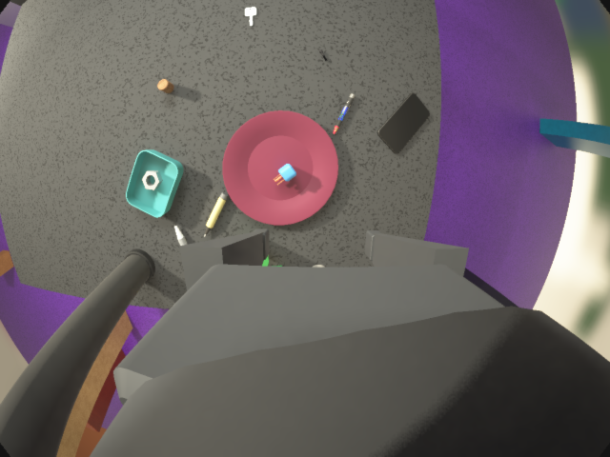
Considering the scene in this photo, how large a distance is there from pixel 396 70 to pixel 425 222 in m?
0.407

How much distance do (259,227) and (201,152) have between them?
209 mm

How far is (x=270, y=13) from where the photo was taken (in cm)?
35.2

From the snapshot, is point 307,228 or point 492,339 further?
point 307,228

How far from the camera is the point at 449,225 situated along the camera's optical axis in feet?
4.959

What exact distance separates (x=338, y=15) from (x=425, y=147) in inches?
15.42

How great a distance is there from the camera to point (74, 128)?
1.111 feet

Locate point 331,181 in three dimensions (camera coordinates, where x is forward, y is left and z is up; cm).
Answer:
(48.7, -5.6, 10.1)

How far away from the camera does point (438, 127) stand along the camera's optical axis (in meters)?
0.500

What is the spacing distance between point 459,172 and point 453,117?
40.1 centimetres

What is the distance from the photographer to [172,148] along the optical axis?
42.1 cm

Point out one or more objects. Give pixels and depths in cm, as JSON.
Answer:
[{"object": "tray", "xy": [157, 195], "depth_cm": 44.4}, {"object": "plate", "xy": [270, 153], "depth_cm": 46.0}, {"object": "cylinder", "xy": [166, 86], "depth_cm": 34.3}, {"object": "pen", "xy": [343, 112], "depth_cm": 44.9}, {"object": "phone", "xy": [403, 123], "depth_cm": 47.6}, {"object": "marker", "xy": [215, 212], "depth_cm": 46.9}]

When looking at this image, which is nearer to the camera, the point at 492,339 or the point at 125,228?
the point at 492,339

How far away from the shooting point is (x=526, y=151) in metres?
1.448

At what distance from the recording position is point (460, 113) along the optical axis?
1.238 m

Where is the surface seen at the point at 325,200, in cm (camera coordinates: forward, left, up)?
(49.7, -4.4, 6.1)

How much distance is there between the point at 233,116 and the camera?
0.424 m

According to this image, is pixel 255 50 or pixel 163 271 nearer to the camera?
pixel 255 50
